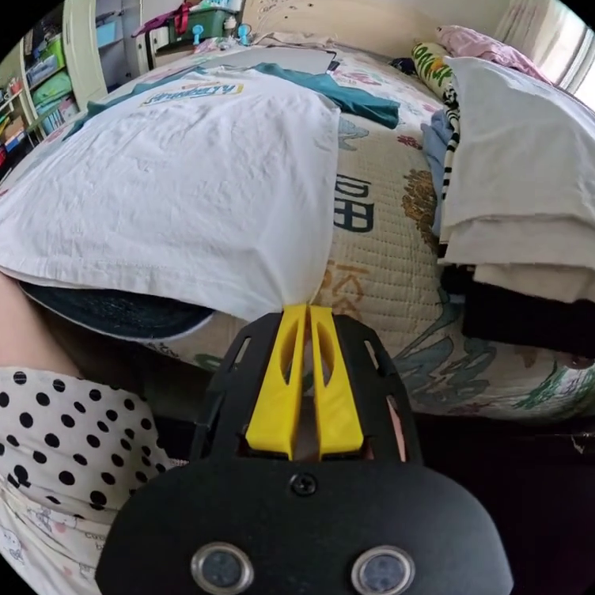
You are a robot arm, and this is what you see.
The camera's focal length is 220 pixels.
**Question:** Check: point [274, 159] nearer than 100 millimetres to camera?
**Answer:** No.

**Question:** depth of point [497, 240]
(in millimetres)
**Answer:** About 144 millimetres.

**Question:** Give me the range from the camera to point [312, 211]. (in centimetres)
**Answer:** About 24.9 centimetres.

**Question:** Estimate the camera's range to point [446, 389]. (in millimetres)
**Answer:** About 265 millimetres.

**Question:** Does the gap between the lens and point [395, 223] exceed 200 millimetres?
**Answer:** Yes.

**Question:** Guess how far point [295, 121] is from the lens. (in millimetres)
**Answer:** About 328 millimetres.

